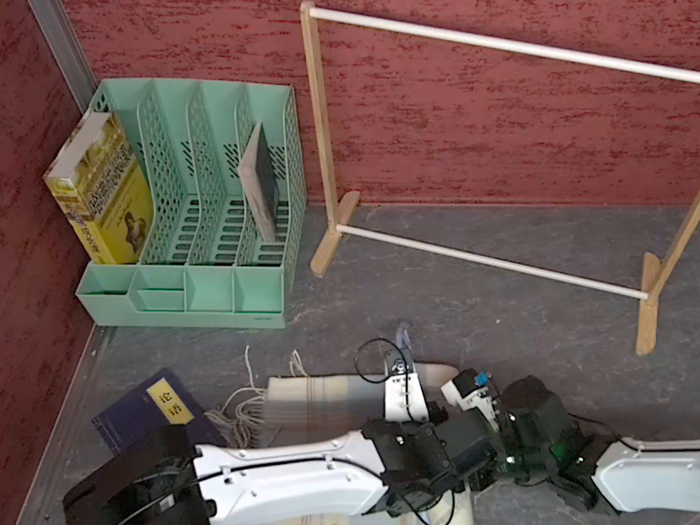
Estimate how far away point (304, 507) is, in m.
0.521
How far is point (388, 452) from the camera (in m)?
0.590
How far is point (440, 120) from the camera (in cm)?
111.4
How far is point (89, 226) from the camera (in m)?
0.957
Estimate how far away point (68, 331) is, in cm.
102.2
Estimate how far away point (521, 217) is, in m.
1.221
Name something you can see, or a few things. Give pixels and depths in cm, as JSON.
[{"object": "wooden clothes rack", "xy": [341, 205], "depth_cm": 122.5}, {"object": "yellow book", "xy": [97, 180], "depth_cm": 95.7}, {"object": "dark thin book in organizer", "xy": [256, 172], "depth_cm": 102.8}, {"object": "green plastic file organizer", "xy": [202, 271], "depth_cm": 102.1}]
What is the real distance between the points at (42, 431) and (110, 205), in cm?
36.7
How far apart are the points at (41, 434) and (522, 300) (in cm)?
81.2
